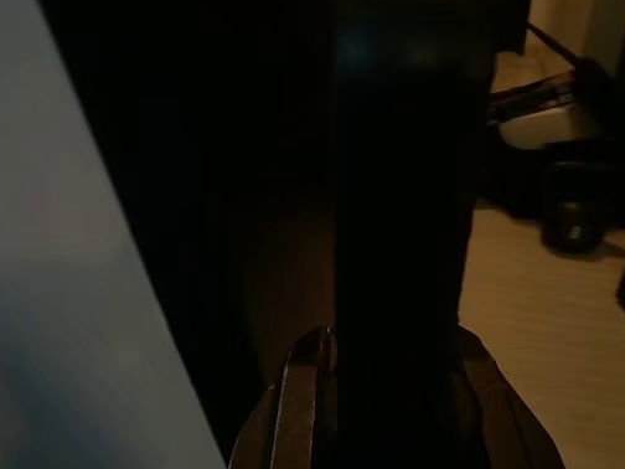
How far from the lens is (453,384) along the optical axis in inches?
2.62

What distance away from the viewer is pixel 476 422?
69 millimetres

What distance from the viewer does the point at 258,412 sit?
0.245ft

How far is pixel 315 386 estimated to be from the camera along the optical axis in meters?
0.076

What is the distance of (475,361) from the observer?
0.080 meters

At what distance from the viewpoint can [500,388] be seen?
0.075 m

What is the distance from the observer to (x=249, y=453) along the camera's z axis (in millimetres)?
69

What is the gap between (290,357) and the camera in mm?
84

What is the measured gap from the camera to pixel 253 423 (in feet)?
0.241
